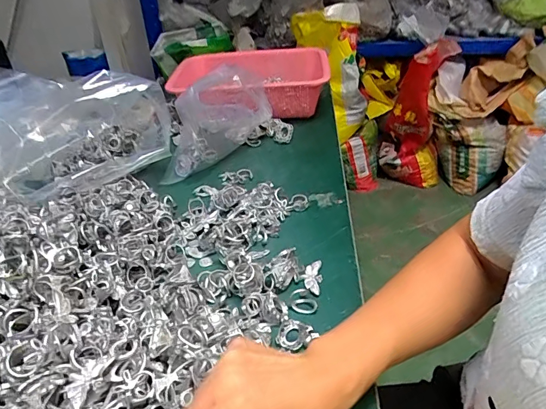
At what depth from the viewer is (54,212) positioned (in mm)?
444

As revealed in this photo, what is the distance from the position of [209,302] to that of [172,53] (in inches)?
63.30

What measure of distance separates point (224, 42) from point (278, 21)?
0.26 metres

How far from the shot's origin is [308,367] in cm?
28.3

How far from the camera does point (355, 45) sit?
68.61 inches

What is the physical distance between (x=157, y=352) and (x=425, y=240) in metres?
1.47

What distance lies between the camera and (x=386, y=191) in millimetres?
1928

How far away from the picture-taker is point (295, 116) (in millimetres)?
793

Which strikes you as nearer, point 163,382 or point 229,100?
point 163,382

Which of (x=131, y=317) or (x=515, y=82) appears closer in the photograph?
(x=131, y=317)

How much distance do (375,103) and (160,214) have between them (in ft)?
5.19

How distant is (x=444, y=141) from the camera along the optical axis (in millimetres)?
1871

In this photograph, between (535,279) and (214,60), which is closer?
(535,279)

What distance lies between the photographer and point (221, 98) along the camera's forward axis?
68.7cm

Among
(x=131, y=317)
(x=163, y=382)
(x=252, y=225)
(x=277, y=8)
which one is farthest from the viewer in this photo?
(x=277, y=8)

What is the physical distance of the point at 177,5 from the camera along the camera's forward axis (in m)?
1.97

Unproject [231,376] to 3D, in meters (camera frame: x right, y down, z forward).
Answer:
(-0.025, 0.105, 0.255)

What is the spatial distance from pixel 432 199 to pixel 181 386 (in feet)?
5.64

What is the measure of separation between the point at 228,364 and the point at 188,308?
0.16 m

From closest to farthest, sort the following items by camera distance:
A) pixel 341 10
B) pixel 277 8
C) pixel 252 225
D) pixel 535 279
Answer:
pixel 535 279 → pixel 252 225 → pixel 341 10 → pixel 277 8

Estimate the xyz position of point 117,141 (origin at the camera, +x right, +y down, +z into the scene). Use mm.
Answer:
(-241, -98, 649)

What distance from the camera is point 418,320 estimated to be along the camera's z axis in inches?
13.00

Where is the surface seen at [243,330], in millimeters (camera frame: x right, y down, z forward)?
(-28, 123, 406)
